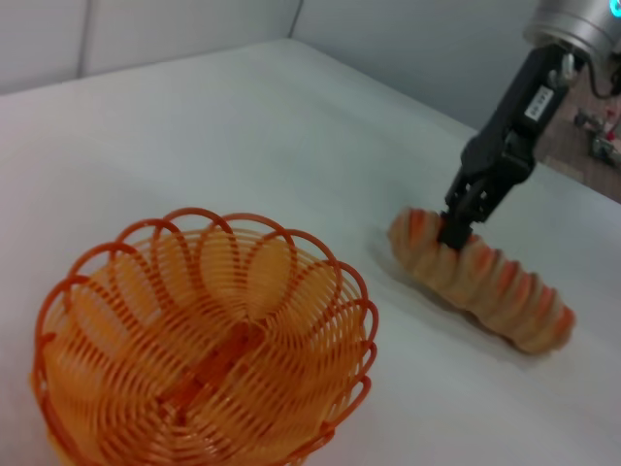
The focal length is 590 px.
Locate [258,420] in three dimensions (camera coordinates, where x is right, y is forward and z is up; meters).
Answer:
(-0.021, 0.271, -0.085)

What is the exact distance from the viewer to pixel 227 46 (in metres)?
0.692

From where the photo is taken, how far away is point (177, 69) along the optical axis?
59.3 cm

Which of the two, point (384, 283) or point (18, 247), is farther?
point (384, 283)

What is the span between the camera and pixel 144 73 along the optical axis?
0.557 m

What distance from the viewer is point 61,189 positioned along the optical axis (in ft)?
1.216

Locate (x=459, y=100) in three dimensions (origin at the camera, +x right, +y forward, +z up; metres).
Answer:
(0.207, 0.792, 0.181)

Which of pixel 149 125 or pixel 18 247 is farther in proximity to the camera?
pixel 149 125

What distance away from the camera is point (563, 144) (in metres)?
2.834

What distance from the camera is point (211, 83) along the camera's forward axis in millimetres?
594

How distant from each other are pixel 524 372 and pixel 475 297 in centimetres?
5.5

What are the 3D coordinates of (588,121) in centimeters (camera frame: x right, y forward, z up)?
(152.8, 320.6, 61.4)

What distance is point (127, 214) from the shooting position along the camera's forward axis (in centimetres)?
37.2

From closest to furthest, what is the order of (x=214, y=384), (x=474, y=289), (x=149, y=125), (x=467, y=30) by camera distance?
1. (x=214, y=384)
2. (x=474, y=289)
3. (x=149, y=125)
4. (x=467, y=30)

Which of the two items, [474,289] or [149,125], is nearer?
[474,289]

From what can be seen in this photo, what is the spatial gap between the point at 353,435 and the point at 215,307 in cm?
9.7

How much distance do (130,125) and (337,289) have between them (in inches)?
9.23

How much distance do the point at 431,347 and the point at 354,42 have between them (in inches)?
21.99

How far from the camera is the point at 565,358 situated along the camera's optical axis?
406 mm

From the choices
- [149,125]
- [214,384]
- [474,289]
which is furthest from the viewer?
[149,125]

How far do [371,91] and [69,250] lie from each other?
0.507 m

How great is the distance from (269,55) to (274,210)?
1.168 ft

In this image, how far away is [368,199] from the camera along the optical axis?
19.68 inches
